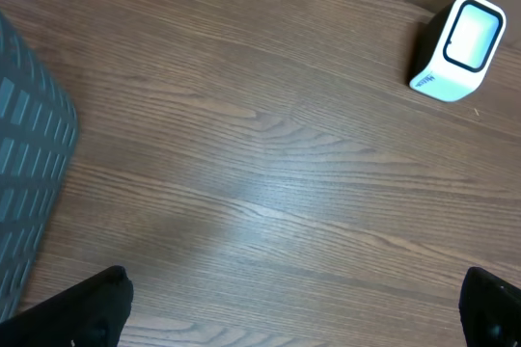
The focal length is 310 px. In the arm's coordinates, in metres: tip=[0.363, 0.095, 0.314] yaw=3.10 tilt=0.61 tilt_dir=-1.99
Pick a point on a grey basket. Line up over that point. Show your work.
Grey basket: at (13, 183)
Where the gripper would land: (219, 224)
Gap right in the picture ≈ -0.165 m
Gap up in the picture ≈ 0.038 m
Picture right, in the arm's axes = (cos(yaw), sin(yaw)) = (cos(3.10), sin(3.10)) = (-0.999, 0.042)
Picture up, in the arm's axes = (-sin(yaw), cos(yaw)) = (-0.042, -0.999)
Move = gap right * picture right + gap up * picture up = -0.165 * (-0.999, 0.042) + 0.038 * (-0.042, -0.999) = (0.163, -0.045) m
New position = tip + move = (0.363, 0.095) + (0.163, -0.045) = (0.526, 0.050) m
Distance to move = sqrt(0.163^2 + (-0.045)^2) = 0.169 m
Lined up before the move (within 0.02 m)? 0.169 >= 0.02, so no
